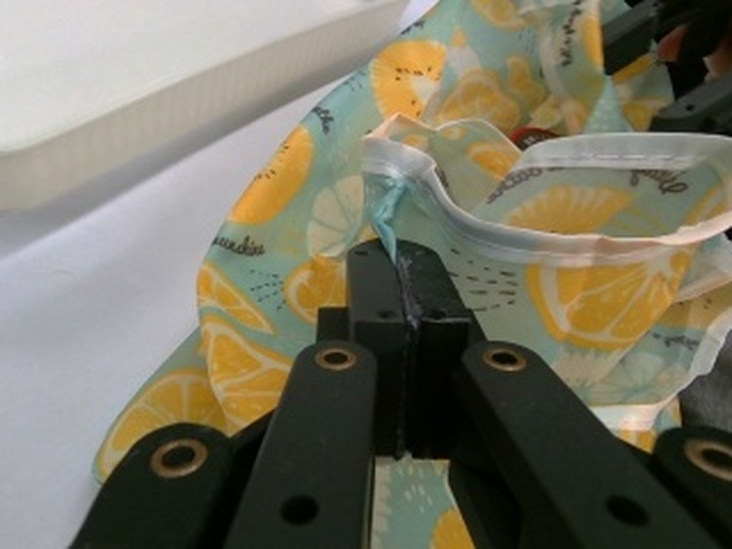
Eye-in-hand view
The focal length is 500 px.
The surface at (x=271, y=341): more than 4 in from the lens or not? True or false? true
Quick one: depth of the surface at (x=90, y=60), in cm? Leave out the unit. 22.1
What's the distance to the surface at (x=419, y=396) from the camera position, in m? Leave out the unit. 0.085
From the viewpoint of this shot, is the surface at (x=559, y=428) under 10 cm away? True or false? true
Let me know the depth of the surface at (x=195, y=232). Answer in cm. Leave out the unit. 20.3
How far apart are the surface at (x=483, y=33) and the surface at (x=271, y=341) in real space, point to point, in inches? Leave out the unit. 5.9
